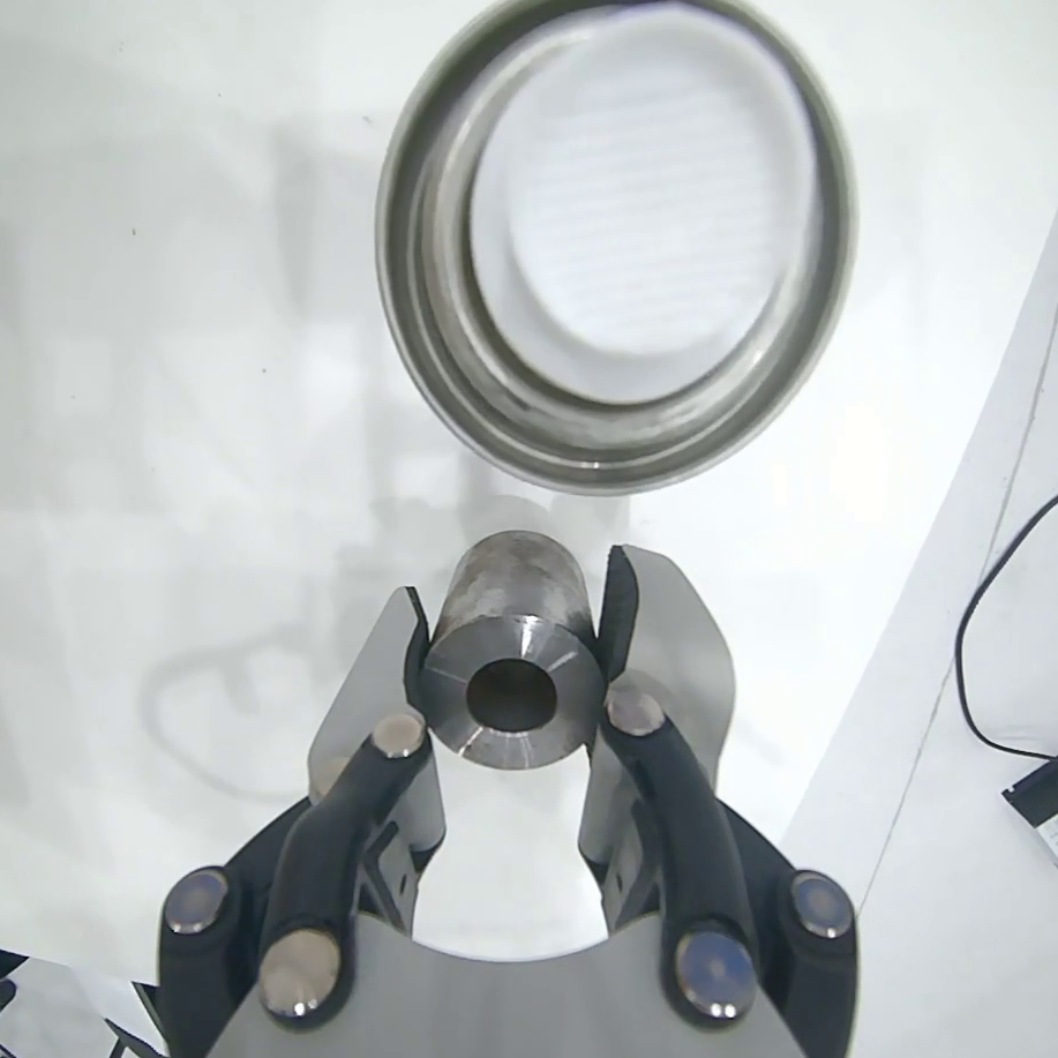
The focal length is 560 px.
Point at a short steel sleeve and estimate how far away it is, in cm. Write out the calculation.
Pixel: (510, 675)
Edge pixels: (435, 630), (601, 672)
Size in the image = √((601 - 435)² + (672 - 630)²) = 171 px
Physical size ≈ 3.0 cm
Depth = focal length × physical size / size in the image = 560 × 3.0 / 171 = 9.8 cm
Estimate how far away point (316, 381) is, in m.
0.146
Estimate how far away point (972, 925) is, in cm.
97.5
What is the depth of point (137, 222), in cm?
13.2
